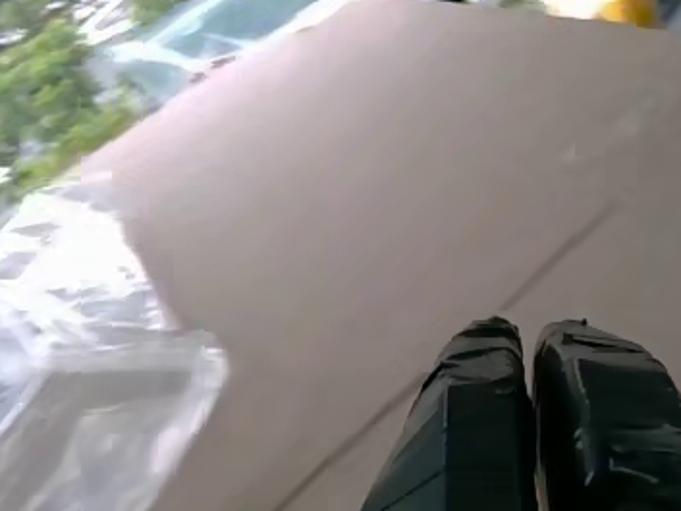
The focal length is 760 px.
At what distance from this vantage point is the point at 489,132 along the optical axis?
0.350 m

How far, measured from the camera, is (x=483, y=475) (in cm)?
6.3

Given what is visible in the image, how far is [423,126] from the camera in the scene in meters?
0.387

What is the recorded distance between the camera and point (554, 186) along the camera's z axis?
29.0 cm

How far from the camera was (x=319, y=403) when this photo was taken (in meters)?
0.254

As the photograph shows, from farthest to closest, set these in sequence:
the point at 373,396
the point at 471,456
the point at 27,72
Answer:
the point at 27,72 > the point at 373,396 > the point at 471,456

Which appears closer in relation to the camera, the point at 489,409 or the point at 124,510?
the point at 489,409

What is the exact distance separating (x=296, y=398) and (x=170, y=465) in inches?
1.84

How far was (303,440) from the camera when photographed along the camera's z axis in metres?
0.245

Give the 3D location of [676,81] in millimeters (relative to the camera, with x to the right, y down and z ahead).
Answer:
(141, -74, 308)

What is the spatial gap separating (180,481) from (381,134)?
0.713 feet

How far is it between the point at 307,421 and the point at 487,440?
189 millimetres

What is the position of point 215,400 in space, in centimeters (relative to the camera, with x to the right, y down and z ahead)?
(-4.4, 5.1, 27.7)

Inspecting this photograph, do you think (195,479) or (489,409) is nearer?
(489,409)

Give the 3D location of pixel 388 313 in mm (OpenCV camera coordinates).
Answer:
(18, 21, 276)

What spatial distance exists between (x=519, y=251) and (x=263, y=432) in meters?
0.108

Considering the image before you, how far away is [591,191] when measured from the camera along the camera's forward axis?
27.6cm

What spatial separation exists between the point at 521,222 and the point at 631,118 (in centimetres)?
7.1

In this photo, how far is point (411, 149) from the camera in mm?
372

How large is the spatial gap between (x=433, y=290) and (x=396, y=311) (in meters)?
0.015

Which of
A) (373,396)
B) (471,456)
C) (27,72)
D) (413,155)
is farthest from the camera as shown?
(27,72)

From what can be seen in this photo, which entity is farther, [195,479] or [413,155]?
[413,155]

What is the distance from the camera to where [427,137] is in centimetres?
37.5
